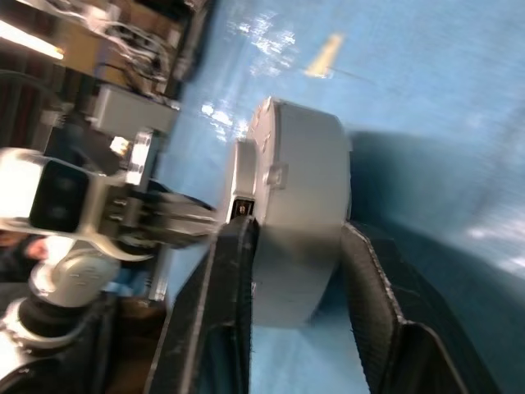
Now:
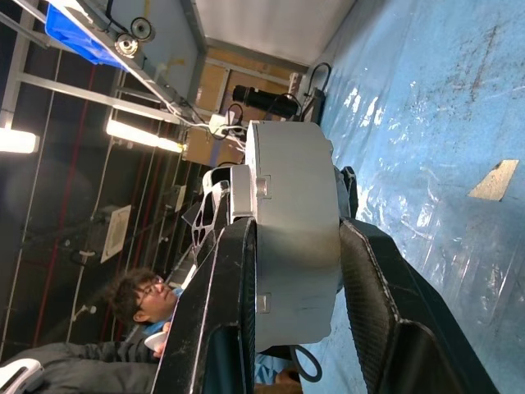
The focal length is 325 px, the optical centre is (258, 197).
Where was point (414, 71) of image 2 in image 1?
out of view
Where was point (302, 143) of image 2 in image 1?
moved
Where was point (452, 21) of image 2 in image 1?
out of view
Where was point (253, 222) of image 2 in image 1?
on the gripper
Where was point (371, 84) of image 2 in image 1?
out of view
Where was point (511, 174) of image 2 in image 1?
[331, 49]
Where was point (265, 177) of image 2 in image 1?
moved
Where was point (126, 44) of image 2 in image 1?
out of view
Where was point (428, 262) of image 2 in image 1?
hidden
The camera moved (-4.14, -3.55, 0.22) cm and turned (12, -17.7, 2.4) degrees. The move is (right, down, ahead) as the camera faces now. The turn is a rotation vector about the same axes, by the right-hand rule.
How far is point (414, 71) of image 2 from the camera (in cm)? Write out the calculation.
Match in image 1: out of view, so can't triangulate
Depth ≈ 31.6 cm
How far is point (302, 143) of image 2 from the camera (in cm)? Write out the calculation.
Match in image 1: it moved, so can't triangulate
Depth ≈ 11.1 cm
